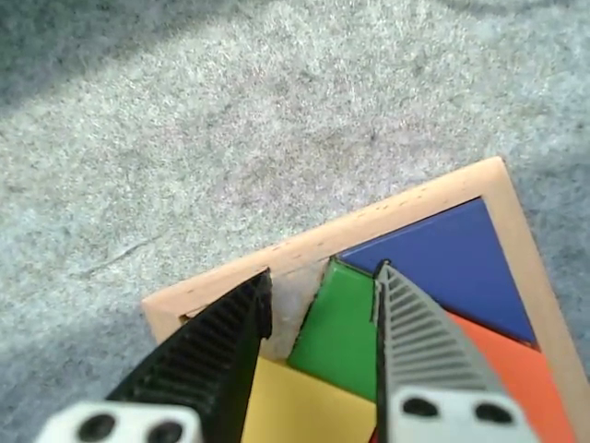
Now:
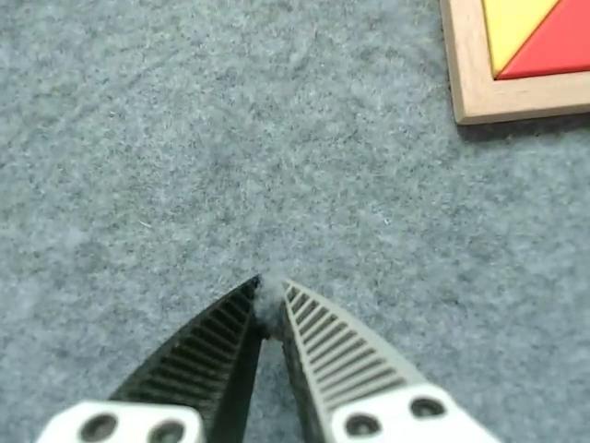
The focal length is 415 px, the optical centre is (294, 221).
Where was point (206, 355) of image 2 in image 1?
on the gripper
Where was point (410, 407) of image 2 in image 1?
on the gripper
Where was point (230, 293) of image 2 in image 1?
on the gripper
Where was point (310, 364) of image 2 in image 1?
on the gripper
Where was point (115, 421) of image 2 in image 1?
on the gripper
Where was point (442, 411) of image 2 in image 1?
on the gripper
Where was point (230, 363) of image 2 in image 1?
on the gripper
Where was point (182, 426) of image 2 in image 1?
on the gripper
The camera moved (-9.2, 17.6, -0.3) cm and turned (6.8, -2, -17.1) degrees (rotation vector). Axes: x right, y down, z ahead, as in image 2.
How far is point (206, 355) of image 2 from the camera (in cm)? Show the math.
Match in image 1: it moves with the camera, so can't triangulate
Depth ≈ 9.5 cm
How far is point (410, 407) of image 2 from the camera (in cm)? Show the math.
Match in image 1: it moves with the camera, so can't triangulate
Depth ≈ 7.4 cm
